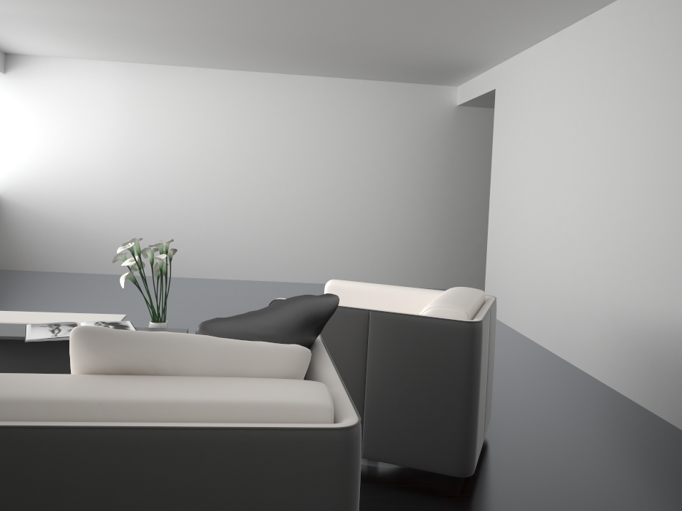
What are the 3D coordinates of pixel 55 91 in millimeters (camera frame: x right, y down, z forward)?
(-3333, -1902, 7294)

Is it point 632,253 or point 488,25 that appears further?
point 488,25

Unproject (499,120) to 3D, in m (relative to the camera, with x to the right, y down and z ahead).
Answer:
(1.57, -1.34, 6.29)

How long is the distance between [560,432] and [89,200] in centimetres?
597

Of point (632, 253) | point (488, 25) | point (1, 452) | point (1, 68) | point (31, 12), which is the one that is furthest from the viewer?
point (1, 68)

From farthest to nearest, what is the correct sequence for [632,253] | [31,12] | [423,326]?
[31,12]
[632,253]
[423,326]

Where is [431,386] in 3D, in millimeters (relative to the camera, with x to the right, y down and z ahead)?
(357, 514, 2630)

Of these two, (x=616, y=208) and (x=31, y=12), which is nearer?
(x=616, y=208)

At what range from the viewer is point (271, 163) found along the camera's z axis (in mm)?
7643

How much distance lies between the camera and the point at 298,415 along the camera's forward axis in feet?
4.60

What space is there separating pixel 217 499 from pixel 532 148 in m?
4.74

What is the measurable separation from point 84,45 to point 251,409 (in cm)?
622

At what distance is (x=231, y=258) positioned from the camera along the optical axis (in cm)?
771

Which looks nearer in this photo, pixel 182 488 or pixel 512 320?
pixel 182 488

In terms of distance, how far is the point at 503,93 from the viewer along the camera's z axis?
20.3 feet

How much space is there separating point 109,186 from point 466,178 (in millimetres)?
4283

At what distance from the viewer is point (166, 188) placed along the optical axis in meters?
7.55

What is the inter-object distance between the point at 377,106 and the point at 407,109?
372mm

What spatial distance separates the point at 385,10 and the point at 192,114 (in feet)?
11.7

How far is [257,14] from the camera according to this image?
4.91m

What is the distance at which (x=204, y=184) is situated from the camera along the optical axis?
7.59 meters

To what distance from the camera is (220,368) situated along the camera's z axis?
1.54 metres

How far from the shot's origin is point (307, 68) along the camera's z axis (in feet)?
23.4
